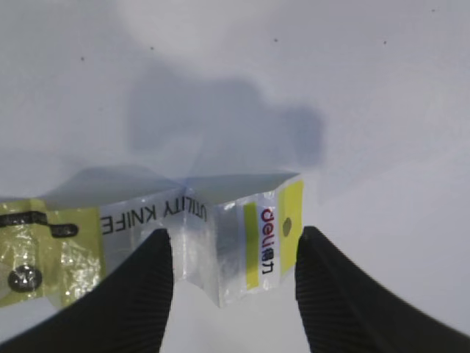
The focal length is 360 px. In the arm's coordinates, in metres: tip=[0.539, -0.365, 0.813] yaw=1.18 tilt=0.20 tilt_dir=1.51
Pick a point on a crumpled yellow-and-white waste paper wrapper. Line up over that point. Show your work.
Crumpled yellow-and-white waste paper wrapper: pixel (221, 235)
Spot straight below the gripper: (232, 236)
Offset right in the image ≈ -0.003 m
Offset up in the image ≈ 0.000 m
Image right, in the arm's axes = (cos(yaw), sin(yaw)) = (cos(1.18), sin(1.18)) = (0.381, 0.925)
Image up, in the arm's axes = (-sin(yaw), cos(yaw)) = (-0.925, 0.381)
Move = offset right × image right + offset up × image up = -0.003 × (0.381, 0.925) + 0.000 × (-0.925, 0.381) = (-0.001, -0.003) m
Goal = tip + move = (0.539, -0.365) + (-0.001, -0.003) = (0.538, -0.368) m
Distance to move = √((-0.001)² + (-0.003)²) = 0.003 m
Already lined up (within 0.02 m)? 0.003 < 0.02, so yes
